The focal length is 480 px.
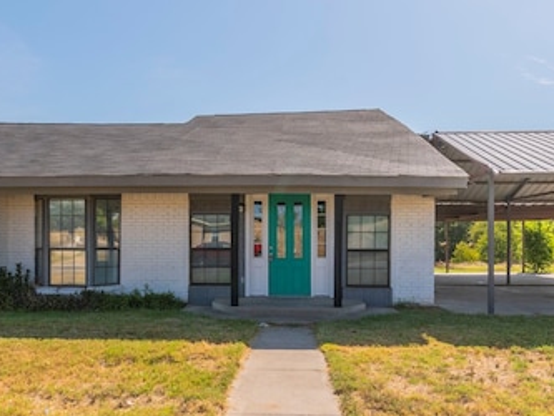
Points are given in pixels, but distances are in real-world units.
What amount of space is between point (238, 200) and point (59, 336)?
4.39m

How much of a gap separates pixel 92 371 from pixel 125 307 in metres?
4.56

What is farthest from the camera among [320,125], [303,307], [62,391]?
[320,125]

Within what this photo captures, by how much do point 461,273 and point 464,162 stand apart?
453 inches

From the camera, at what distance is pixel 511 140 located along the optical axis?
1254 cm

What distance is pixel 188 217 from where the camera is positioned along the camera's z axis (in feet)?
35.1

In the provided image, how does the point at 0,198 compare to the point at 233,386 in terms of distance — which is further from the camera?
the point at 0,198

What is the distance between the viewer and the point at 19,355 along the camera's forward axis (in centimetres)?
617

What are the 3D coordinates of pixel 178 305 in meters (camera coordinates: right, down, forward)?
(-2.15, 2.12, 10.27)

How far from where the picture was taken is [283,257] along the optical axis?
10.5 m

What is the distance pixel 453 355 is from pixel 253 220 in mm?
5317

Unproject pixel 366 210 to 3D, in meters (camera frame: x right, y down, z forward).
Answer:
(1.98, 0.07, 10.85)

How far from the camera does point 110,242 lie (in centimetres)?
1060

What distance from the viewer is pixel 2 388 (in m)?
4.89

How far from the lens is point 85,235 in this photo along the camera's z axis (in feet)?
34.4

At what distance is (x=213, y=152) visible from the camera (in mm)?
10686

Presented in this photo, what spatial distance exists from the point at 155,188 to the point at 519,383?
682 centimetres

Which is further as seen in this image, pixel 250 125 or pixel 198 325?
pixel 250 125

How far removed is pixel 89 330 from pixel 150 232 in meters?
3.30

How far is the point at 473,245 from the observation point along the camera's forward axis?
36054 millimetres

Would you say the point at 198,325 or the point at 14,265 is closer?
the point at 198,325

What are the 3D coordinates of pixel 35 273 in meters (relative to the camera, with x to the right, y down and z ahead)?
(-5.40, 1.47, 10.44)

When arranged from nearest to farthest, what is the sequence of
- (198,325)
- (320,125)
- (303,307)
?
(198,325)
(303,307)
(320,125)
